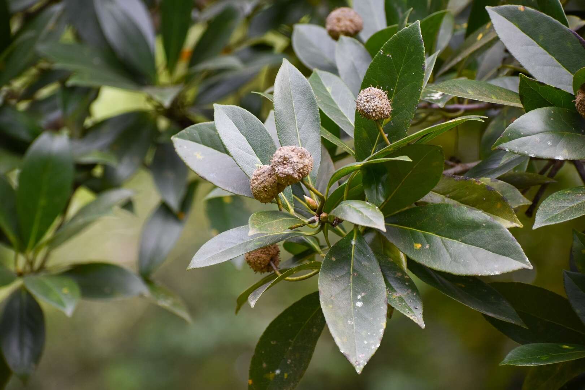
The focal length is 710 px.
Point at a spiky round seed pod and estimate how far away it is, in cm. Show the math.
Location: (291, 164)
Edges: (274, 171), (311, 156)
Size in pixels = sqrt((311 - 274)**2 + (171 - 156)**2) = 40 px
Physical size ~ 2.5 cm
Depth = focal length * physical size / size in pixels = 710 * 2.5 / 40 = 44.4 cm
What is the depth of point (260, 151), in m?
0.492
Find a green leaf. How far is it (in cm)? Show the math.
Location: (455, 240)
Edges: (386, 224), (532, 266)
Size in pixels = sqrt((532 - 386)**2 + (266 - 224)**2) = 152 px
Physical size ~ 9.6 cm
Depth = focal length * physical size / size in pixels = 710 * 9.6 / 152 = 44.8 cm
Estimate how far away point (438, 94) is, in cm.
52.1
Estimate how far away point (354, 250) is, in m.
0.484
